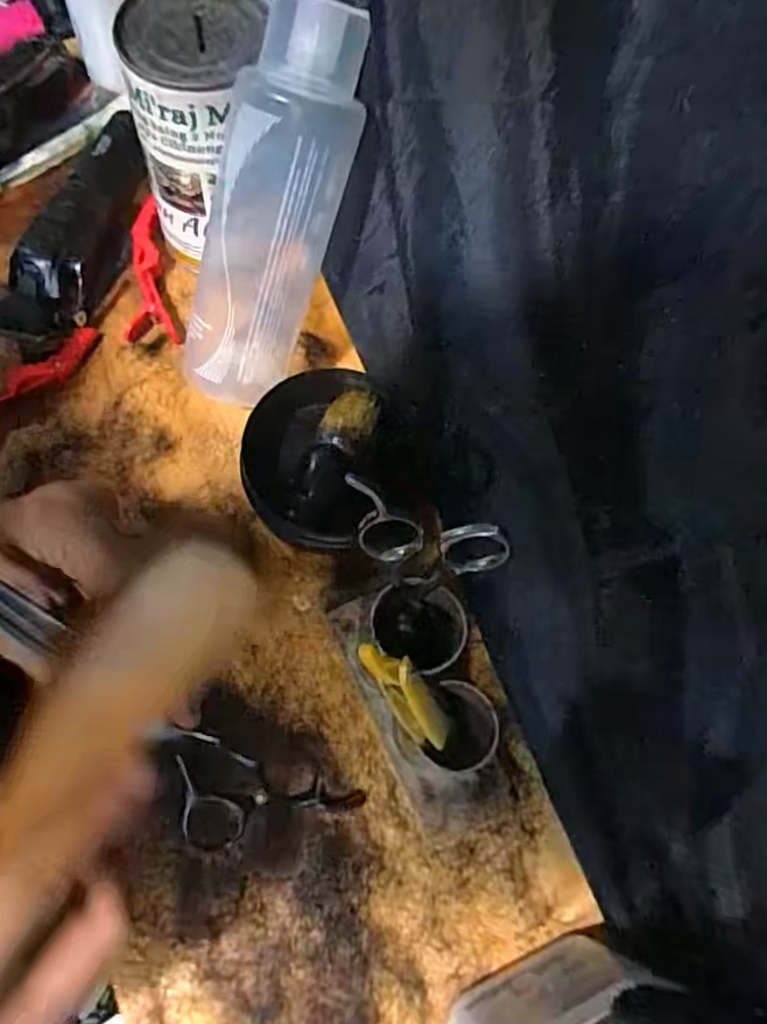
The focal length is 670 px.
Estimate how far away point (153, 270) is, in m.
0.432
